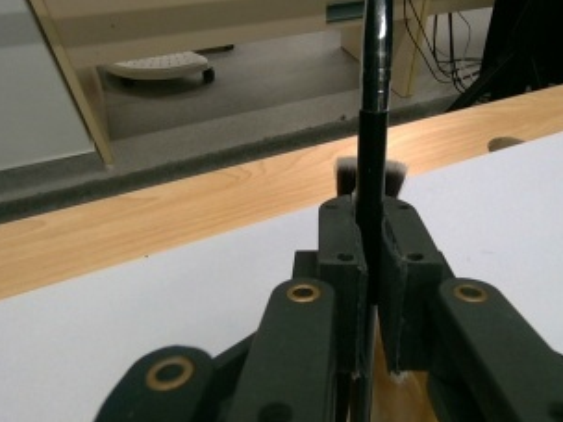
(1) Is the surface at (475, 274) less than 0.1 m away from where the picture was taken? Write 1 for yes and 0 for no.
Solution: 0
(2) Which lies at a shorter distance from the camera: the surface at (308, 182) or the surface at (410, 49)?
Solution: surface at (308, 182)
(3) I'd like the distance from the camera to the surface at (56, 39). (Unit: meters) Digits only.
Solution: 1.102
(4) Which one is farther, camera-wise: the surface at (241, 134) or the surface at (310, 193)?
Solution: surface at (241, 134)
